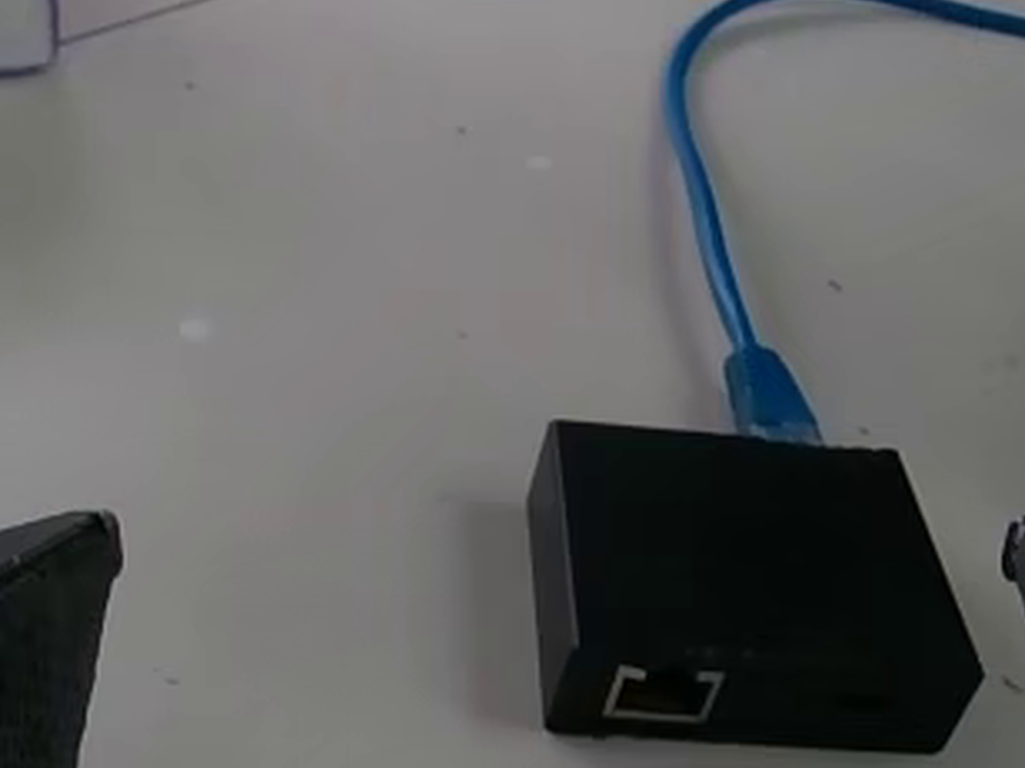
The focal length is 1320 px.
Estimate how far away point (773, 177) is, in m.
0.27
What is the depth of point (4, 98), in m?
0.26
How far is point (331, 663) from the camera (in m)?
0.17
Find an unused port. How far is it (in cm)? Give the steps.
Location: (670, 696)
Endpoints: (611, 692), (714, 698)
Size in the image = √((714 − 611)² + (698 − 692)²) = 103 px
Real size ≈ 1.3 cm
Distance = focal length × real size ÷ size in the image = 1320 × 1.3 ÷ 103 = 16.7 cm
